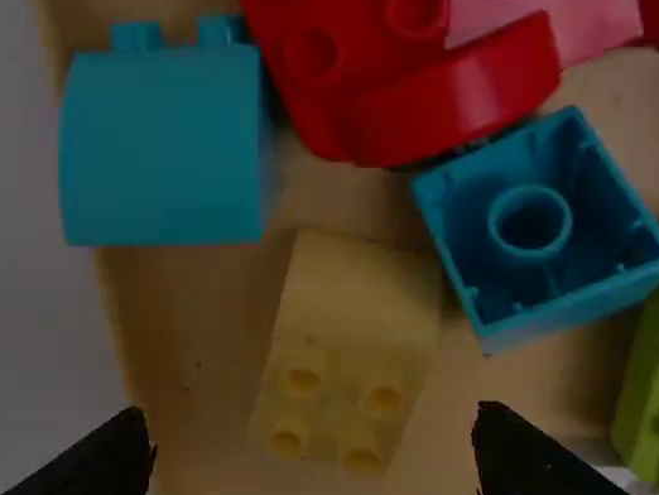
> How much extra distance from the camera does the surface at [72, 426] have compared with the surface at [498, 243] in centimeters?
5.4 centimetres
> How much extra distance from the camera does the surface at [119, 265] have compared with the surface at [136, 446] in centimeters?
2.5 centimetres
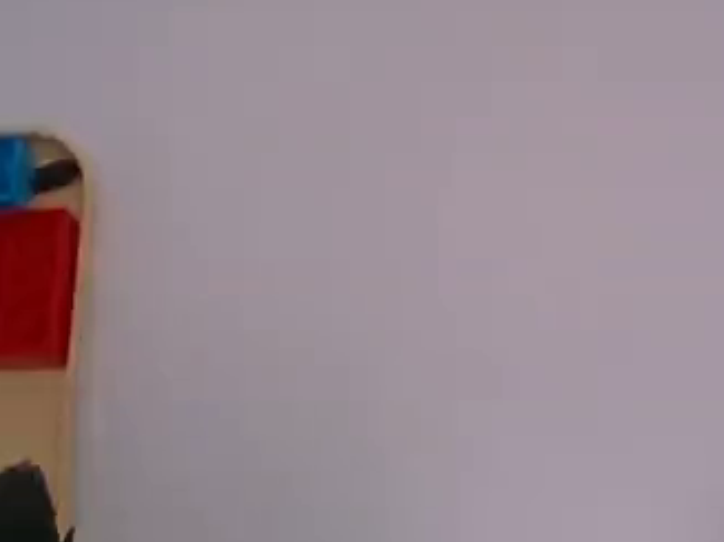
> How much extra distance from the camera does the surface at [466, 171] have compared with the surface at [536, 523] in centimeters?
5.7 centimetres
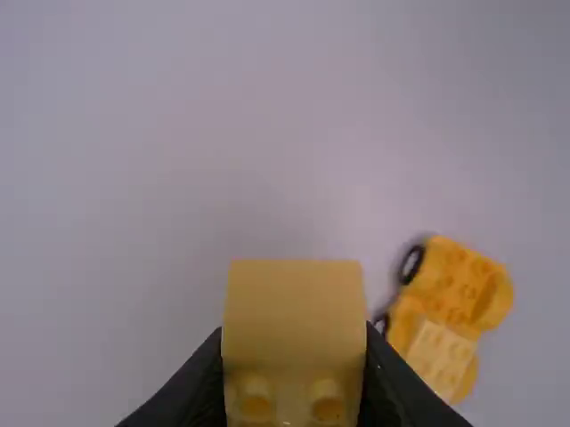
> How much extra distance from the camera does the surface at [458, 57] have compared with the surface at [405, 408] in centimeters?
17.6 centimetres
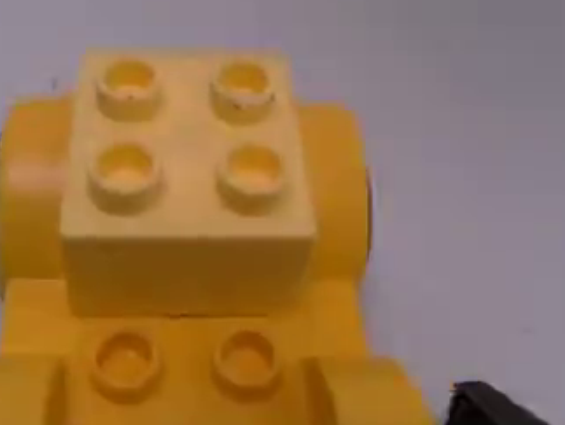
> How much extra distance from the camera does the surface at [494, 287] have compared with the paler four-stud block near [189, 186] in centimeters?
4.5 centimetres
